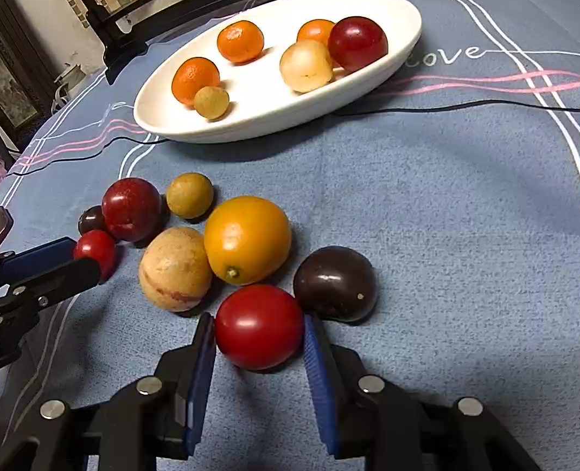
The depth at the point at 453,187 is 13.9 centimeters.
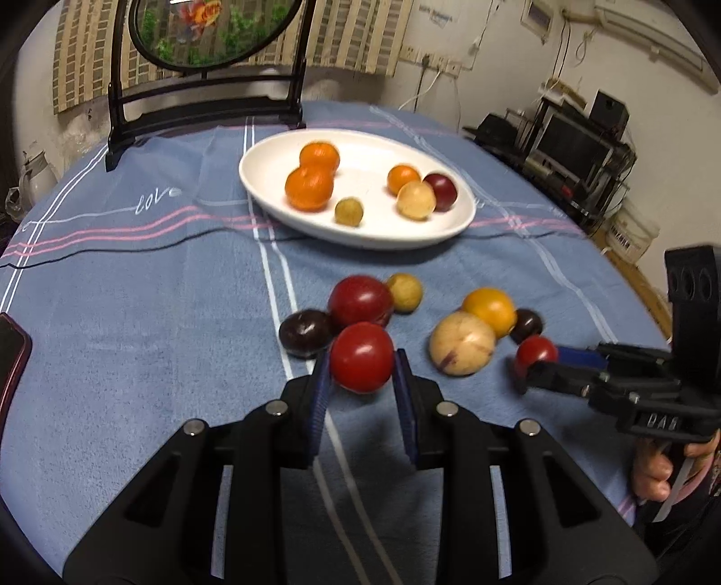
The depth at the point at 227,334 is 15.1 centimeters.
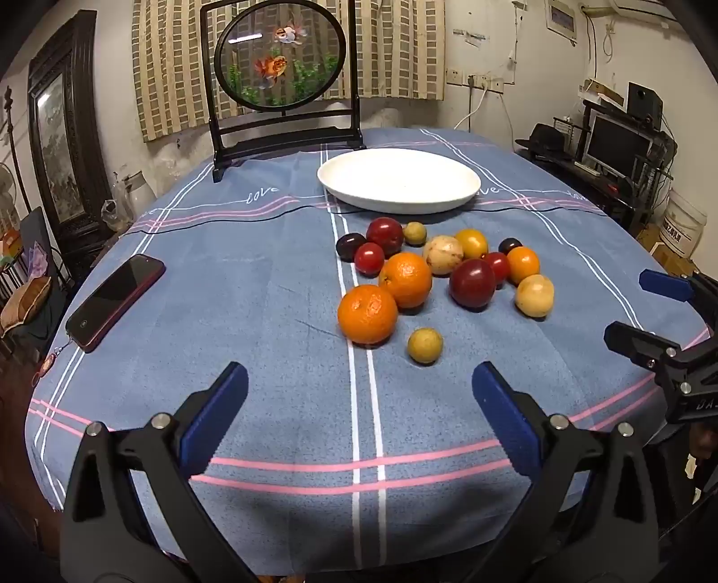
The depth at the point at 127,267 is 27.6 centimeters.
